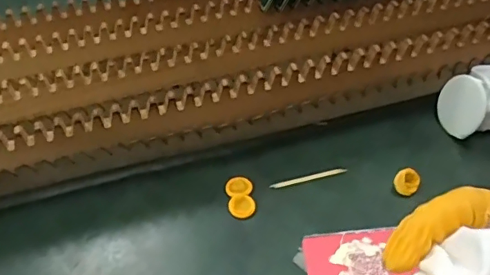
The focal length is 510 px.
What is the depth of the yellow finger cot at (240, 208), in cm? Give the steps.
Opposite edges: (227, 207), (256, 207)
Real size ≈ 2.3 cm
Apparent size = 256 - 227 = 29 px
Distance from the camera = focal length × real size / apparent size = 510 × 2.3 / 29 = 40.4 cm
